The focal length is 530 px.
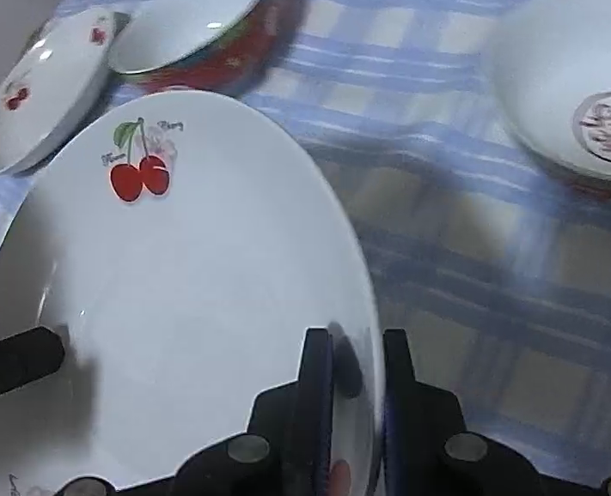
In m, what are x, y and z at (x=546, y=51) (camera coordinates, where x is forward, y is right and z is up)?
(0.209, 0.108, 0.088)

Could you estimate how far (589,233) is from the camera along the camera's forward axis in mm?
197

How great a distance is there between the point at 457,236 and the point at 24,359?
0.615ft

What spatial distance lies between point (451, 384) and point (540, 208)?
0.084 meters

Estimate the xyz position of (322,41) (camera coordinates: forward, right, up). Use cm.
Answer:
(30.9, 0.9, 12.7)

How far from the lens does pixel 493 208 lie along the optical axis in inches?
8.74

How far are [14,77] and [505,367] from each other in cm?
52.4

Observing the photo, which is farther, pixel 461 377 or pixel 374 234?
pixel 374 234

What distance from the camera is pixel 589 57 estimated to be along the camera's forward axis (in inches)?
8.22

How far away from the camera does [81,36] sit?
1.522ft

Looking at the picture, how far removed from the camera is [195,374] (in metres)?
0.166

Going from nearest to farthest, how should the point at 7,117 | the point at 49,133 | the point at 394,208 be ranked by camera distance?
the point at 394,208
the point at 49,133
the point at 7,117

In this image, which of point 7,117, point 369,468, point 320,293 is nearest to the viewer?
point 369,468

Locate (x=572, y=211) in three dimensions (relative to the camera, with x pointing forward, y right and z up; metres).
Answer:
(0.204, 0.113, 0.014)

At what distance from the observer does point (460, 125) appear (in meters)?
0.241

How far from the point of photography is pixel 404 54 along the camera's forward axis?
0.278m

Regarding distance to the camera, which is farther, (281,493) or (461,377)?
(461,377)

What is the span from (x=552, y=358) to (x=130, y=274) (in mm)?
165

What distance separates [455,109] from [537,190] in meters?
0.059

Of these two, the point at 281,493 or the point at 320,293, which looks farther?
the point at 320,293

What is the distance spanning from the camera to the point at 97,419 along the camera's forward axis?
0.184 meters

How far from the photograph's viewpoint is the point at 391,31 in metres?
0.289

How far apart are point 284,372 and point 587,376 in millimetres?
121
